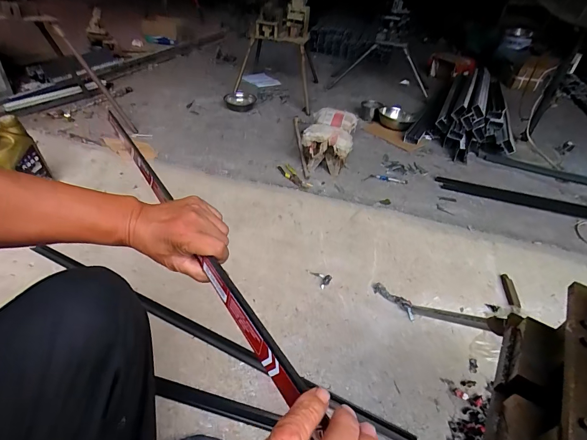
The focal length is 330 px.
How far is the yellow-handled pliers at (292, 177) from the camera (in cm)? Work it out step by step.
Opposite edges: (280, 165), (307, 189)
True size parallel to the image plane ≈ 16.1 cm
Size in the image = √((307 - 280)² + (189 - 165)²) = 36 px
Depth = focal length × true size / size in the image = 330 × 16.1 / 36 = 147.6 cm
